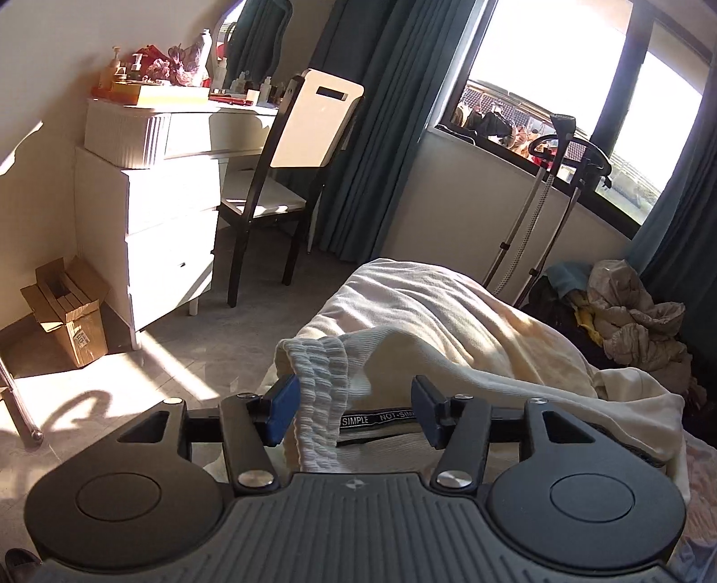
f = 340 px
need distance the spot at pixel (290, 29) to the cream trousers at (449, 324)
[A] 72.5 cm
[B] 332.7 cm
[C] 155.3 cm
[C]
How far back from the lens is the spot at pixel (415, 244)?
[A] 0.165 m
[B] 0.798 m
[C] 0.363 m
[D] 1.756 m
[D]
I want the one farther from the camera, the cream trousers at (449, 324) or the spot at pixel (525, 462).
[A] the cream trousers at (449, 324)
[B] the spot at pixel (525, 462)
[A]
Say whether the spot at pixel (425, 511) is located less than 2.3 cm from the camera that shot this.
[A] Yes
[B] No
[B]
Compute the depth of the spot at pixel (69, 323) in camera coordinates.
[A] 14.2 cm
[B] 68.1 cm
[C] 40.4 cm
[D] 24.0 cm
[B]
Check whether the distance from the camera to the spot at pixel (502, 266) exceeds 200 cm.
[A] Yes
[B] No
[B]
